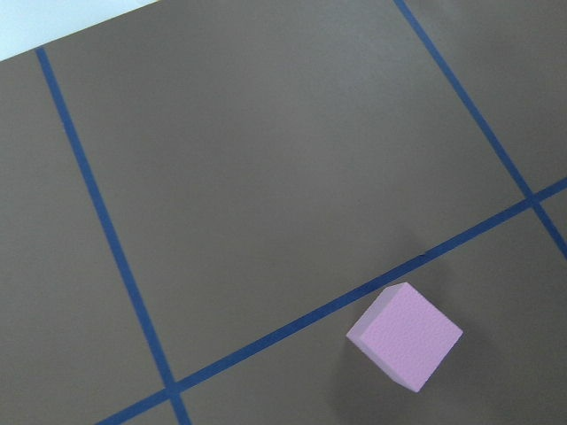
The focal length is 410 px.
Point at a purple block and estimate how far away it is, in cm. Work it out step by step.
Pixel: (402, 332)
Endpoints: (371, 305), (438, 364)
Apparent span = √((438 − 371)² + (364 − 305)²) = 89 px
Physical span ≈ 7.4 cm
Distance from the camera = focal length × physical span ÷ apparent span = 410 × 7.4 ÷ 89 = 34.1 cm
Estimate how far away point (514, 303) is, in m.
0.412
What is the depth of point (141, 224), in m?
0.426
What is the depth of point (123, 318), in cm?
40.1
